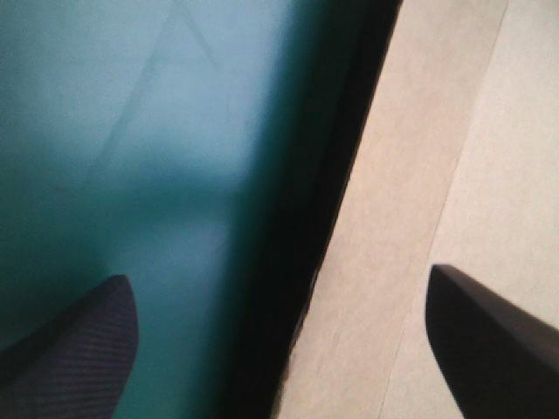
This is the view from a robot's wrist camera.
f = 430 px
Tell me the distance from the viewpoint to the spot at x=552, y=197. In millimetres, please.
About 274mm from the camera.

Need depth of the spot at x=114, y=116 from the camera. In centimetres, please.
Roughly 12.6cm from the viewpoint.

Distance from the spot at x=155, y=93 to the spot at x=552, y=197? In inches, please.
Roughly 10.1in.

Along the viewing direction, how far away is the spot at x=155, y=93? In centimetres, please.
Depth: 13.1cm.

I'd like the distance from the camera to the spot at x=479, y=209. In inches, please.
Maybe 9.2in.

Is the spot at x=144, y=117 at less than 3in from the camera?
Nope.

